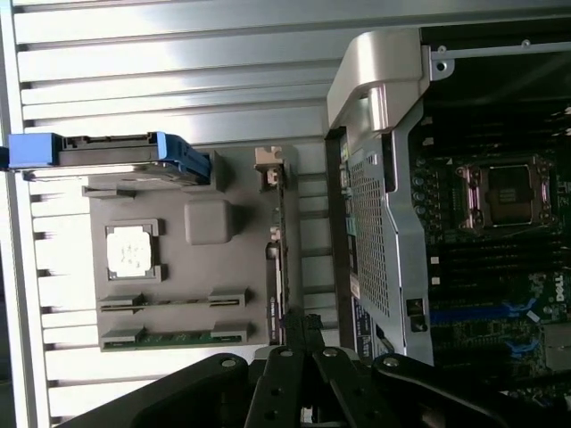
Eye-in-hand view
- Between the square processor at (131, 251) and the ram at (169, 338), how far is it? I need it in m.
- 0.096 m
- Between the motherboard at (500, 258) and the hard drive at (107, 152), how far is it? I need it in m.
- 0.368 m
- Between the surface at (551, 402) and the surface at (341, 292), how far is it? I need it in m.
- 0.249 m
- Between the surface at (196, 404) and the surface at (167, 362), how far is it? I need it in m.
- 0.323 m
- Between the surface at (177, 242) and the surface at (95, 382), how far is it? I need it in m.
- 0.180 m
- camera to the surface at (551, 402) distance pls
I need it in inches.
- 14.3 in
